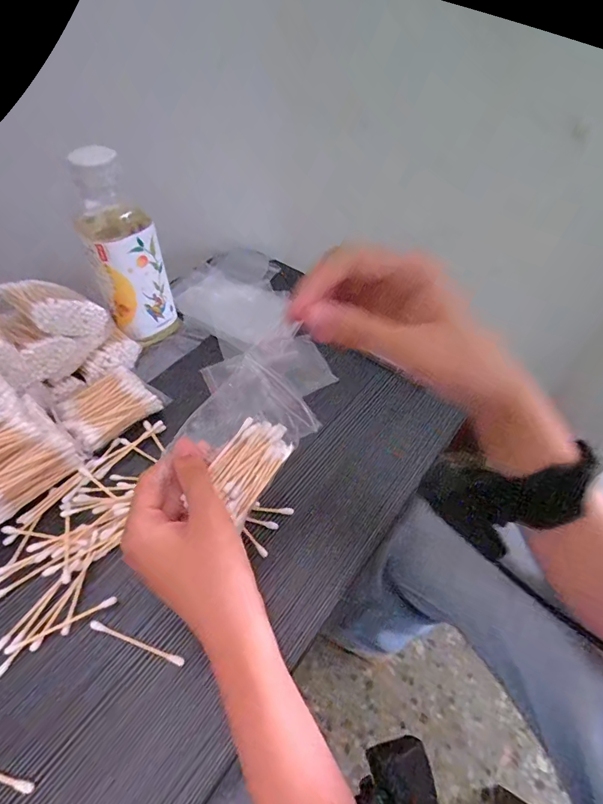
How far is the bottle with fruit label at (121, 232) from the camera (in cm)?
41.0
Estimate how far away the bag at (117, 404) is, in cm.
39.1
